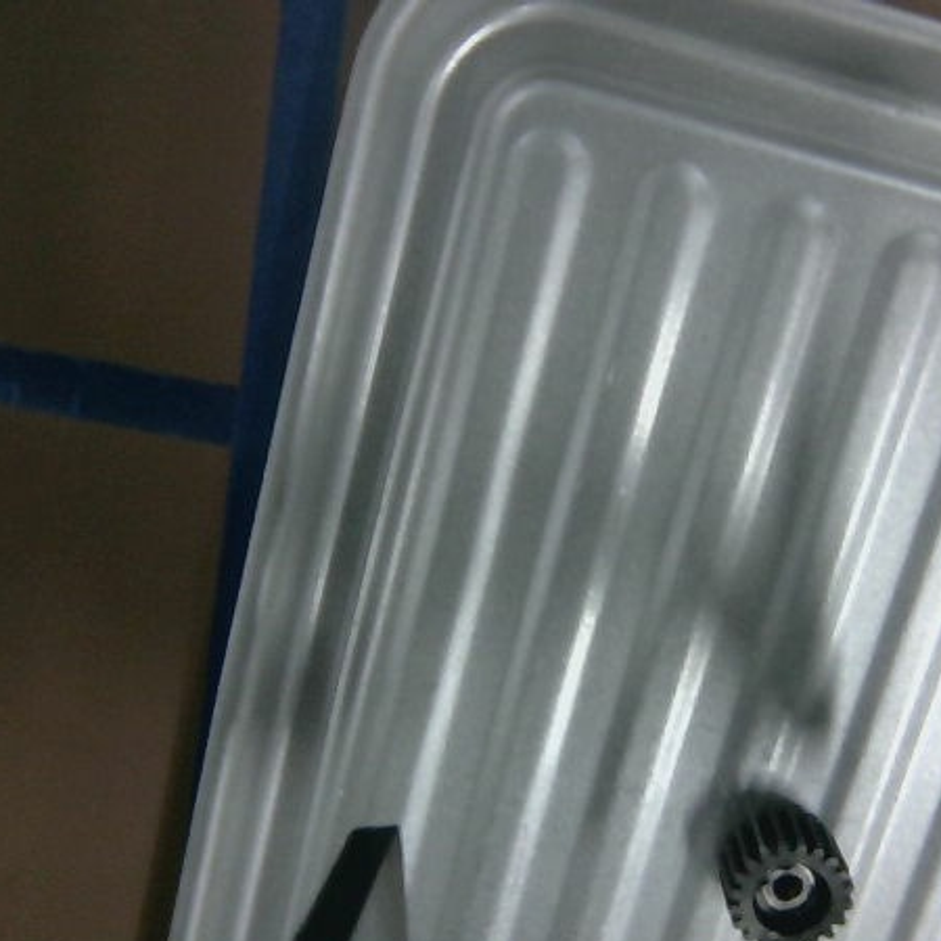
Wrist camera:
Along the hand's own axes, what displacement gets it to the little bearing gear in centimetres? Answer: Right by 2.0 cm, down by 0.7 cm, forward by 0.5 cm
